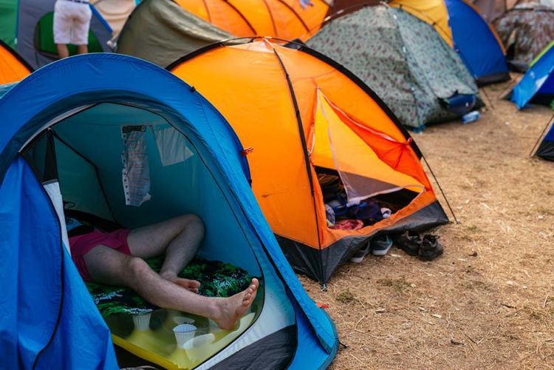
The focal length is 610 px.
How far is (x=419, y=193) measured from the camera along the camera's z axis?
4.49 metres

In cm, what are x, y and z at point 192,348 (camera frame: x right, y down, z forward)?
(-40, 77, 285)

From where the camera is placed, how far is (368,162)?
14.7 feet

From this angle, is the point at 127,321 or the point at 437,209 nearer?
the point at 127,321

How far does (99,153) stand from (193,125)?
3.75 feet

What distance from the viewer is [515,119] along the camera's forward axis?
7641 millimetres

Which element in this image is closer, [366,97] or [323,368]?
[323,368]

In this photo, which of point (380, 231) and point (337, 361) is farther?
point (380, 231)

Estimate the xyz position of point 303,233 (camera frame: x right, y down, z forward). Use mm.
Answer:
(169, 303, 3797)

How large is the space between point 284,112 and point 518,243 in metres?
1.95

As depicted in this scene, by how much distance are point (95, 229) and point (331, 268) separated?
1439 millimetres

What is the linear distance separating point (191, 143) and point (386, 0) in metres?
6.55

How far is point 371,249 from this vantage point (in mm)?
4125

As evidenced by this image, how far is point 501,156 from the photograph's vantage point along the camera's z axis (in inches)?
248

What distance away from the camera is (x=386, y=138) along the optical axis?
4371 mm

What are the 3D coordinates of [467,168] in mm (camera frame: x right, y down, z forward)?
(1866, -162, 5922)

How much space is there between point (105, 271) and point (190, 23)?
12.3 feet

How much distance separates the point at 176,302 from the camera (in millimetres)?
2896

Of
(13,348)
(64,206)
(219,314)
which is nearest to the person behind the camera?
(13,348)

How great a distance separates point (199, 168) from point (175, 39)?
3.20 meters

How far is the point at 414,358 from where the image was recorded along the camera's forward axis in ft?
10.1

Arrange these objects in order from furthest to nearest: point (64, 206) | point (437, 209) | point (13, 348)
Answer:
1. point (437, 209)
2. point (64, 206)
3. point (13, 348)

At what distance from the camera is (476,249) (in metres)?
4.25
